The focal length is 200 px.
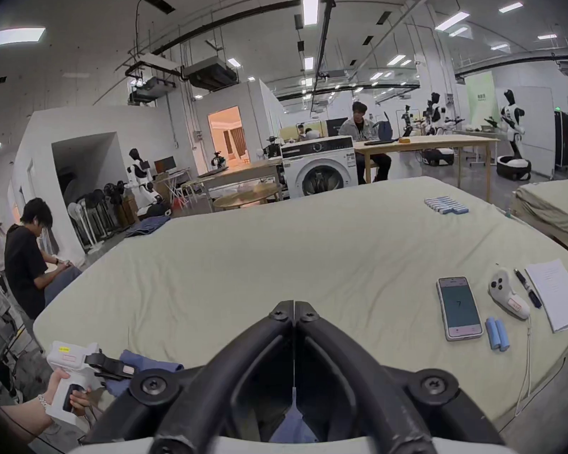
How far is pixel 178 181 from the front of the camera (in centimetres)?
530.4

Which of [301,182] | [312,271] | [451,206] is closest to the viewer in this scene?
[312,271]

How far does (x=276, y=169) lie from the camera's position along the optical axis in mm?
1723

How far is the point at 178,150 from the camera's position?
5649mm

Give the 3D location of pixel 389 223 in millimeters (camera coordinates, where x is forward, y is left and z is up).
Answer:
(654, -373, 8)

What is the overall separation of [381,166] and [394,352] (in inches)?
100.09

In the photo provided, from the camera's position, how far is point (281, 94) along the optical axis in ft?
24.87

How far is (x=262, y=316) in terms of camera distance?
42.6cm

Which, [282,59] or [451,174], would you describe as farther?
[282,59]

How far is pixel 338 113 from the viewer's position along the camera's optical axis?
7396 mm

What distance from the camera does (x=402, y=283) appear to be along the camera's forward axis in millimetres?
404

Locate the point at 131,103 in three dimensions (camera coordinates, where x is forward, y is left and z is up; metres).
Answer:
(4.136, 4.625, 3.580)

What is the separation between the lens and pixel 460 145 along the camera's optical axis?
1.29 metres

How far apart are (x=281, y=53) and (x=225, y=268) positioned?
378.89 inches

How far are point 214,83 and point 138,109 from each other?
238.5 cm

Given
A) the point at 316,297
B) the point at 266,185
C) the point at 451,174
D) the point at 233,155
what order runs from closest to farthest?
the point at 316,297, the point at 266,185, the point at 451,174, the point at 233,155

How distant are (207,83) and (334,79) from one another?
5451mm

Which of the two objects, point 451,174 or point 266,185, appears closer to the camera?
point 266,185

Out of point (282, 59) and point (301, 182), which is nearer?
point (301, 182)

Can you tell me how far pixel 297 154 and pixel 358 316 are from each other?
4.551ft

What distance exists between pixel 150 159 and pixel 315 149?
5.33m

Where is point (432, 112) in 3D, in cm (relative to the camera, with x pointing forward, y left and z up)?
(296.9, -306.7, 233.5)

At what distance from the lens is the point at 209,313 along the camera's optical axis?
1.504 feet
